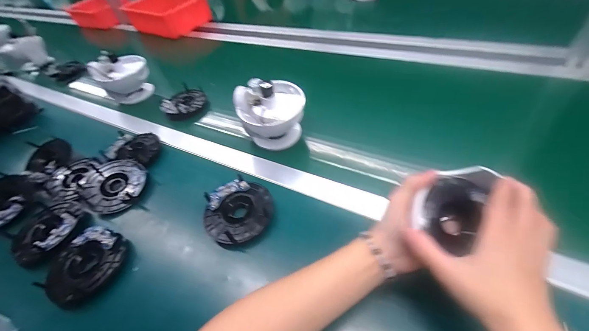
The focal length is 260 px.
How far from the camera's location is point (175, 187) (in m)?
0.467

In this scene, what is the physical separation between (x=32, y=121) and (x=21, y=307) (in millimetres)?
564

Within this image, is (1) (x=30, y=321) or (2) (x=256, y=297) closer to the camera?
(2) (x=256, y=297)

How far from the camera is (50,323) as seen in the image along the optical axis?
0.325 m

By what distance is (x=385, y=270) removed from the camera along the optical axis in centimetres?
26.2

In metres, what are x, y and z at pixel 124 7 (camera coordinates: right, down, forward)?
(-0.611, -0.568, 0.948)

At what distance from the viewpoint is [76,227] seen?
0.405 m

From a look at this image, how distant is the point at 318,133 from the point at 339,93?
13.5 cm

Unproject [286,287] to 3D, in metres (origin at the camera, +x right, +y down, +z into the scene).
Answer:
(-0.007, 0.116, 0.250)

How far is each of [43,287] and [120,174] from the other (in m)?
0.193

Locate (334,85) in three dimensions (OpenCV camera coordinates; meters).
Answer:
(0.119, -0.242, 0.791)

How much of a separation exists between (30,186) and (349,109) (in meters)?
0.763

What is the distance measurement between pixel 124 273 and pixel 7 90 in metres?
0.629

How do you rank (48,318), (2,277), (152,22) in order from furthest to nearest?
(152,22) → (2,277) → (48,318)

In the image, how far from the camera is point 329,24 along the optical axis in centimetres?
116.6

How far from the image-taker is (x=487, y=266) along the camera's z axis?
21.5 centimetres

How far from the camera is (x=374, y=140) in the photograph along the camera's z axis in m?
0.817

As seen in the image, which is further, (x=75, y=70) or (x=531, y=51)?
(x=75, y=70)

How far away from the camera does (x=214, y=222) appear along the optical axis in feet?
1.258

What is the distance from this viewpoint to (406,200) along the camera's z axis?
0.851 ft

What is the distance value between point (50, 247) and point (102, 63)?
0.432m

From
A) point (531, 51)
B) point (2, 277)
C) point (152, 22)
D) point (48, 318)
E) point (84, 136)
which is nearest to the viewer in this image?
point (48, 318)

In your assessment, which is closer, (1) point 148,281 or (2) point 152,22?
(1) point 148,281
